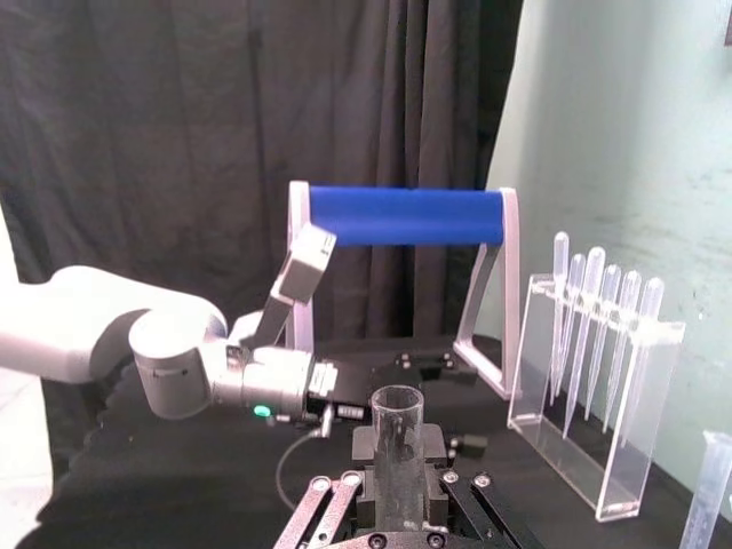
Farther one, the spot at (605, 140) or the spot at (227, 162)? The spot at (227, 162).
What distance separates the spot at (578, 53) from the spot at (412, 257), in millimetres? About 605 millimetres.
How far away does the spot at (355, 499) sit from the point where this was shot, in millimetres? About 145 millimetres.
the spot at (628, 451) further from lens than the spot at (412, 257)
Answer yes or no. No.
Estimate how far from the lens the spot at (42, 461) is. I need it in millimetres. About 1540 millimetres.
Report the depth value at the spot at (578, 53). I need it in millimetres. About 1027 millimetres.
